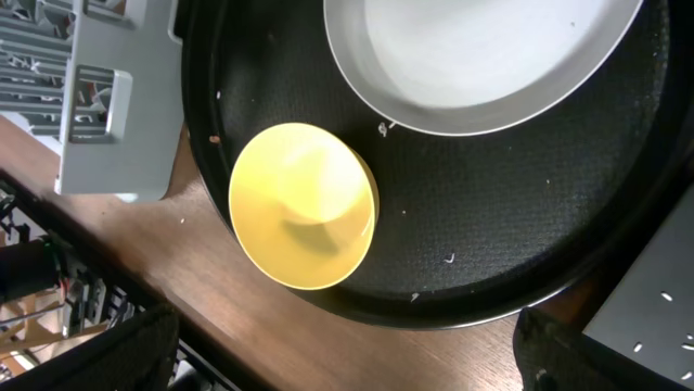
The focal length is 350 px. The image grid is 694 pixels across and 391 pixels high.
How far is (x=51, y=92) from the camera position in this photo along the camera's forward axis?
40.3 cm

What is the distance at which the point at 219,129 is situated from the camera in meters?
0.33

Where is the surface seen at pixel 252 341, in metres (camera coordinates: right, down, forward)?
(-0.094, 0.150, 0.359)

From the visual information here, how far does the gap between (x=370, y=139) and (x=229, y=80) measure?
146 millimetres

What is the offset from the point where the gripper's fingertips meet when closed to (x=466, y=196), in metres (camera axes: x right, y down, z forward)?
(0.088, -0.034, 0.156)

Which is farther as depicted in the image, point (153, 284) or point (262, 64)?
point (153, 284)

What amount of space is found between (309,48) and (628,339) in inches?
12.00

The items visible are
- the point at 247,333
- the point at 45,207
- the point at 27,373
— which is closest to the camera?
the point at 27,373

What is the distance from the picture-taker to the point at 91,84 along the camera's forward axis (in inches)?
14.46

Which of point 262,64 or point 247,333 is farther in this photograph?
point 247,333

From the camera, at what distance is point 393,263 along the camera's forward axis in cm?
28.0

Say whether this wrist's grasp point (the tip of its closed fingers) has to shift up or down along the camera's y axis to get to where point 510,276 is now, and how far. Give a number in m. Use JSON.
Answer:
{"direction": "down", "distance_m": 0.022}

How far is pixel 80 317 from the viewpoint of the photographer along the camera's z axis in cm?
41.4

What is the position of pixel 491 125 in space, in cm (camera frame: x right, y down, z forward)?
(9.3, -4.3, 22.0)

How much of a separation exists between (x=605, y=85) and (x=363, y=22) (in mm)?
163

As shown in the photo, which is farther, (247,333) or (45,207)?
(45,207)

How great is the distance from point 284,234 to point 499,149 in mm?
180

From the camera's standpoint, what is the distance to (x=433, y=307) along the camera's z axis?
0.27m

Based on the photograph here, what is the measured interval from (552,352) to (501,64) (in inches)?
7.90

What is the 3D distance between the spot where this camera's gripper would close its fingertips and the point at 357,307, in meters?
0.20

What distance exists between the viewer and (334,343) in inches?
12.53

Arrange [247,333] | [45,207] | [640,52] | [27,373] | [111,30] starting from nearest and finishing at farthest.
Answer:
[27,373], [640,52], [111,30], [247,333], [45,207]

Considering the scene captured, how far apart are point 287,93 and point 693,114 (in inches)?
10.31

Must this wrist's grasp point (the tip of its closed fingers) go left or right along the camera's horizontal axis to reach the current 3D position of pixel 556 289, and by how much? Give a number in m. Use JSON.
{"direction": "right", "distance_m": 0.133}

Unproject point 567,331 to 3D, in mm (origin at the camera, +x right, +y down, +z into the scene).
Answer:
(49, 30, 76)

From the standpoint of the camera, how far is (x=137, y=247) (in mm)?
412

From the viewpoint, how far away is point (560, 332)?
0.08 metres
